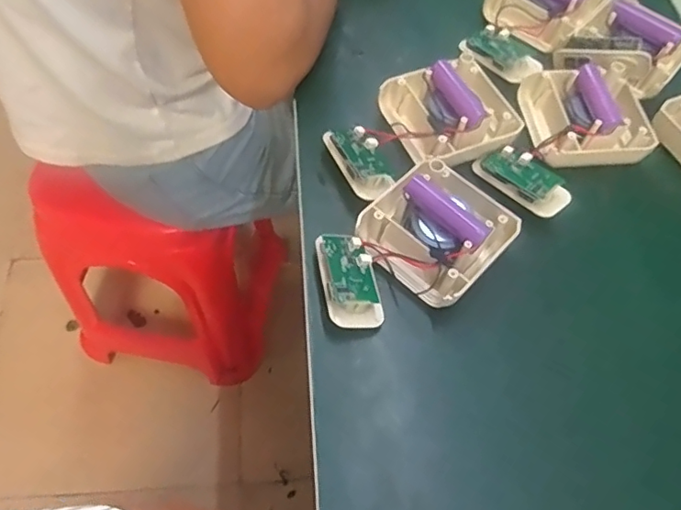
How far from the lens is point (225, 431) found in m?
1.07

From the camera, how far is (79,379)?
110.8cm

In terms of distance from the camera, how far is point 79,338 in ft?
3.76

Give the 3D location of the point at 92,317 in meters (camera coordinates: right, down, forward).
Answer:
(-0.450, 0.115, 0.976)

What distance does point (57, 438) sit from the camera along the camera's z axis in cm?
105.1

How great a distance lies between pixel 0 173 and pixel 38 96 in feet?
2.81

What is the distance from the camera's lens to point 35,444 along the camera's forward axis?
3.429 feet

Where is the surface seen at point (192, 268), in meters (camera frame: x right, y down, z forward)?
(-0.233, 0.022, 0.852)

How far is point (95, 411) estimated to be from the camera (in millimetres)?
1082

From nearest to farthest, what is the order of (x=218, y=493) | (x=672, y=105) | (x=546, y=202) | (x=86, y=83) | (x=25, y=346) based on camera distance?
(x=546, y=202)
(x=672, y=105)
(x=86, y=83)
(x=218, y=493)
(x=25, y=346)

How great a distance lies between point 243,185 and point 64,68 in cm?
23.8

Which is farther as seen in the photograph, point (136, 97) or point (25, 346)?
point (25, 346)

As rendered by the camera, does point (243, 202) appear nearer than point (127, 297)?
Yes

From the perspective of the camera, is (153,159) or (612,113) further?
(153,159)

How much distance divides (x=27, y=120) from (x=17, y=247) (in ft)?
2.52

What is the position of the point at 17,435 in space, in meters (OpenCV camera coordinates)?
(-0.640, 0.359, 1.052)

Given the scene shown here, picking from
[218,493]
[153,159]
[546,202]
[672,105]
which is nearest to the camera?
[546,202]

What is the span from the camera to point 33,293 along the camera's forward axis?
118.3 cm

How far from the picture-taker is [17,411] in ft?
3.52

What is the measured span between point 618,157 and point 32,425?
3.664 feet

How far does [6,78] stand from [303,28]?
0.32 m

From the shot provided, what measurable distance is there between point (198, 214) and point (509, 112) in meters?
0.42

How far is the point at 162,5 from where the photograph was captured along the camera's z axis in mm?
506
